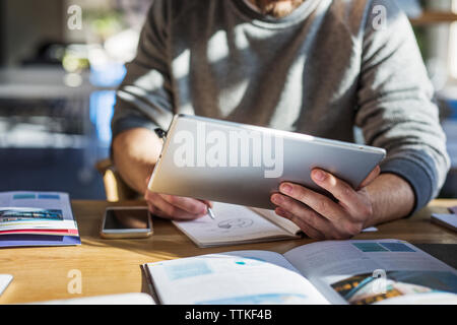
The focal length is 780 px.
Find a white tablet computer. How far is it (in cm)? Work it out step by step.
Location: (250, 161)
Edge pixels: (156, 164), (384, 155)
Size in the image = √((384 − 156)² + (164 − 155)²) = 228 px
Real size ≈ 24.3 cm
Distance = focal length × real size ÷ size in the image = 780 × 24.3 ÷ 228 = 83.1 cm
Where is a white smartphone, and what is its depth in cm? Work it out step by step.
Location: (126, 222)
Edge pixels: (102, 224), (151, 221)
Size in the image = √((151 − 102)² + (224 − 221)²) = 49 px
Real size ≈ 6.0 cm
Distance = focal length × real size ÷ size in the image = 780 × 6.0 ÷ 49 = 95.5 cm
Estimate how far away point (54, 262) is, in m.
0.811
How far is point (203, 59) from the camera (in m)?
1.243
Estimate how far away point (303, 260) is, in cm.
81.2
